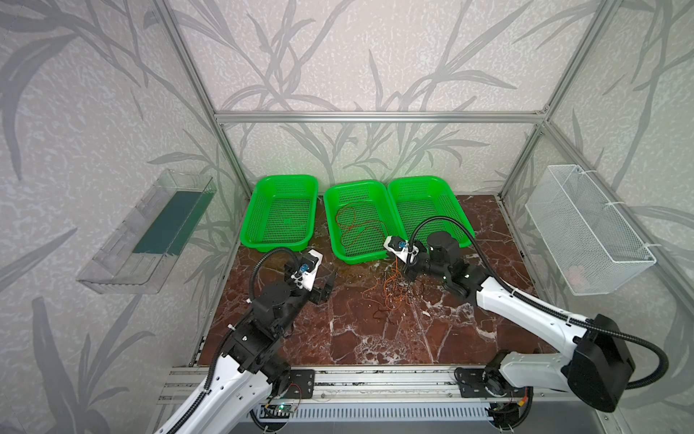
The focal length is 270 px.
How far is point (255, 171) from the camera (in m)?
1.171
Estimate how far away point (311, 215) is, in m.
1.038
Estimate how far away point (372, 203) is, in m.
1.197
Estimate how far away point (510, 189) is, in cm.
123.1
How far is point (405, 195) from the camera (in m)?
1.206
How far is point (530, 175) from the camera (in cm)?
109.7
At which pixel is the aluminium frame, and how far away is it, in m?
(542, 117), 0.959 m
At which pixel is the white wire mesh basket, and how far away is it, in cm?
(590, 255), 78.1 cm
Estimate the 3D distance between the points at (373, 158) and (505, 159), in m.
0.564
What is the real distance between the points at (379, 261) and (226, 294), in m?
0.555
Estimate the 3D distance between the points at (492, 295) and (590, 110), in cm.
70.0
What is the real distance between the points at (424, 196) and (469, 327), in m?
0.574
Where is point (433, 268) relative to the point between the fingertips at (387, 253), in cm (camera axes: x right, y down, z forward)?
10.2, 2.0, -12.6
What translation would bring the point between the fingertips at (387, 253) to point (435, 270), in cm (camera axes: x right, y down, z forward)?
10.6, 2.5, -13.0
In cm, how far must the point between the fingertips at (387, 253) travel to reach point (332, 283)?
20.9
